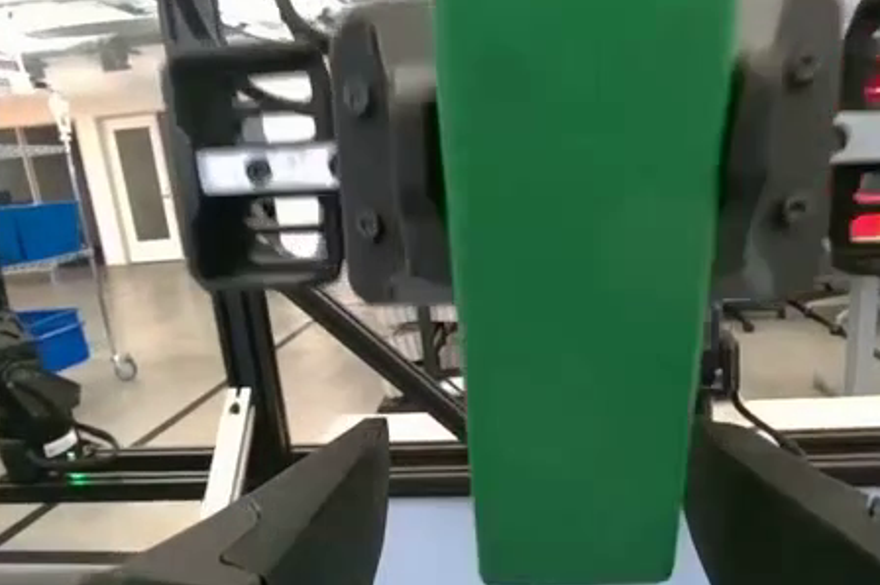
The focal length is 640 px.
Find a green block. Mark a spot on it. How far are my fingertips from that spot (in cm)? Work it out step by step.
Where the fingertips would meet: at (531, 439), depth ≈ 10.9 cm
Green block: at (582, 61), depth ≈ 6.0 cm
Ahead = object depth − fingertip depth = 6.0 − 10.9 = -4.9 cm
Right of the fingertips ≈ 0.0 cm
Down from the fingertips ≈ -4.4 cm
Total distance = √(ahead² + right² + down²) = √((-4.9)² + 0.0² + (-4.4)²) = 6.6 cm
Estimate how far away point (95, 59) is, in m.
3.916
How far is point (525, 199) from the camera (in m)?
0.065
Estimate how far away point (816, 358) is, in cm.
312.1
